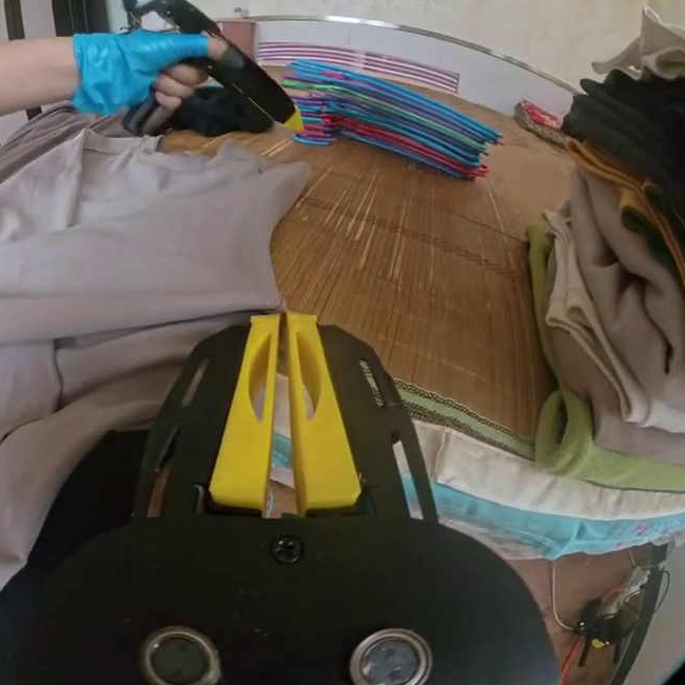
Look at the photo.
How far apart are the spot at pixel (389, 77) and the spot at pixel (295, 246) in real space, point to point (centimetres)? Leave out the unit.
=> 325.6
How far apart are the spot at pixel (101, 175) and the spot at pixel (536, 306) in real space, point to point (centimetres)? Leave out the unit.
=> 93.8
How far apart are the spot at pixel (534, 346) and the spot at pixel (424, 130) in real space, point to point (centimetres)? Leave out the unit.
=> 64.6
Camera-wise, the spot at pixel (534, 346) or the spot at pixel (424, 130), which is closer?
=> spot at pixel (534, 346)
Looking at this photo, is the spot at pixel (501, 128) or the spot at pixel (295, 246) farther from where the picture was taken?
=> spot at pixel (501, 128)
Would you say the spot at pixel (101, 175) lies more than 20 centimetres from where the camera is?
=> Yes.
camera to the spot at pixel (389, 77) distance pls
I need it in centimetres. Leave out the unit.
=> 232.6
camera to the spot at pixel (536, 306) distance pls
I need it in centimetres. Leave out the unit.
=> 47.7
